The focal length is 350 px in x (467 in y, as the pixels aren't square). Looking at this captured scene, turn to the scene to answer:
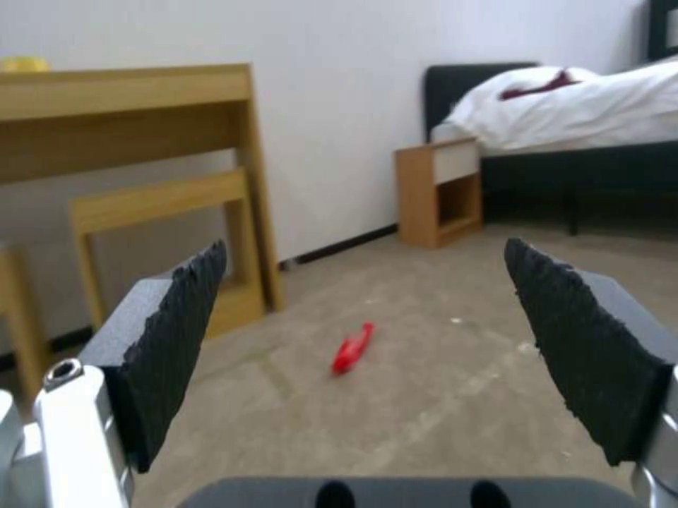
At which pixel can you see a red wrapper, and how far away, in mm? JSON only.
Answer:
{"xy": [352, 348], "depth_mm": 1047}

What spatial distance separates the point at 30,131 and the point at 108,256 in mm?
490

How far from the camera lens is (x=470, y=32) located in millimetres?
2641

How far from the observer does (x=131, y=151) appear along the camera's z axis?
152.7cm

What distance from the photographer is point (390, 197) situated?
2.391 meters

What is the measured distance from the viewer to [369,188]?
7.535 ft

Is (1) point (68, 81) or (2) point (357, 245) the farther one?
(2) point (357, 245)

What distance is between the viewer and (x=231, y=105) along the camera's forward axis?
5.023ft

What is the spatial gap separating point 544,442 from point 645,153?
134.2 centimetres

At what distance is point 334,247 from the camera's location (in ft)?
7.214

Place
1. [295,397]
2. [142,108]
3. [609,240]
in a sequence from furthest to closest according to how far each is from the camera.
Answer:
[609,240] → [142,108] → [295,397]

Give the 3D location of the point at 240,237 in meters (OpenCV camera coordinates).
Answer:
(-0.430, -0.064, 1.505)

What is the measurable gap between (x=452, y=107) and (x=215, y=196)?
6.247 ft

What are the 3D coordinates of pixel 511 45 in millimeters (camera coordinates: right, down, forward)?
(1455, -1340, 2887)

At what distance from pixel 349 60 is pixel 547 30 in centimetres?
215.7

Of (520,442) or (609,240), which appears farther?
(609,240)

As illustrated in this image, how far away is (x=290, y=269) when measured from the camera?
2.053m

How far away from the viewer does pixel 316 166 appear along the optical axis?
6.864 ft
